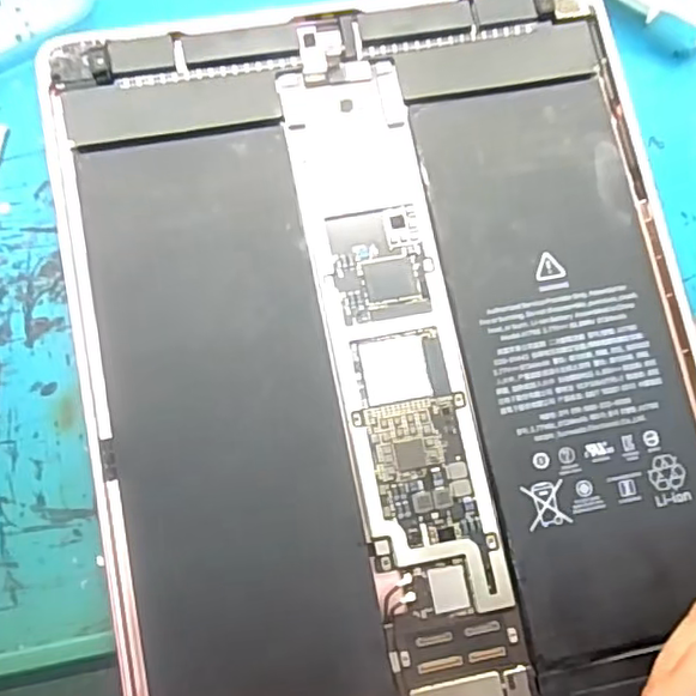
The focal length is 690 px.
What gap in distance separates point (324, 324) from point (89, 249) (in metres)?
0.070

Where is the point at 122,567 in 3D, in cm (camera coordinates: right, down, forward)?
(-5.9, 5.8, 17.8)

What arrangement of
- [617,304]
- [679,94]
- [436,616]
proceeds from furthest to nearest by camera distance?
[679,94]
[617,304]
[436,616]

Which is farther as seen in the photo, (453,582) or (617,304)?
(617,304)

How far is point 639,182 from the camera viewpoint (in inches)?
8.53

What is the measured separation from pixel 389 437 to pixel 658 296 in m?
0.091

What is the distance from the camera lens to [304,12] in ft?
0.733

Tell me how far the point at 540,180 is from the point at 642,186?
32 mm

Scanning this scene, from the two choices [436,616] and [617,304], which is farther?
[617,304]

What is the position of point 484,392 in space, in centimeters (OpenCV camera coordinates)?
(3.9, 1.3, 19.7)

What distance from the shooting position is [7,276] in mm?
202

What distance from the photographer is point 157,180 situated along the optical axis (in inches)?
8.20

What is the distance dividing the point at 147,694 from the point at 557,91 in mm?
211

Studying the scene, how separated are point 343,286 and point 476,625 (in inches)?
4.01

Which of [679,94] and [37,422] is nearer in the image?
[37,422]

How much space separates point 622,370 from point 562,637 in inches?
3.05

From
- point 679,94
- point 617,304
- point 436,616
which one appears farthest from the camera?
point 679,94

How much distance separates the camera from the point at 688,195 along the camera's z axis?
0.221m

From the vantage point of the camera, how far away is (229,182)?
0.689 ft

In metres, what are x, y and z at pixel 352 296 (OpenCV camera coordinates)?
(0.001, -0.015, 0.203)

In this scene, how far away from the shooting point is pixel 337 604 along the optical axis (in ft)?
0.594

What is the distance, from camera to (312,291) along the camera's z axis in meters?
0.203

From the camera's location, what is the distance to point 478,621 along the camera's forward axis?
181mm
